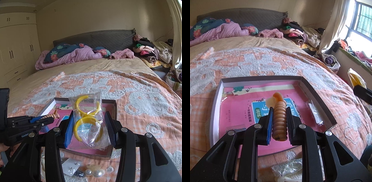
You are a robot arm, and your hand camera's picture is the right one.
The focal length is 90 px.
The surface at (333, 98) is farther from the camera than the surface at (256, 98) by three inches.
In camera coordinates, the shallow box located at (216, 98) has a depth of seven inches.
Looking through the camera, the surface at (227, 50) is about twenty inches away.
Along the camera's viewing axis, the surface at (325, 60) is fifty-two inches out.
The surface at (339, 136) sits eight inches from the camera.
The depth of the surface at (243, 41) is thirty inches.
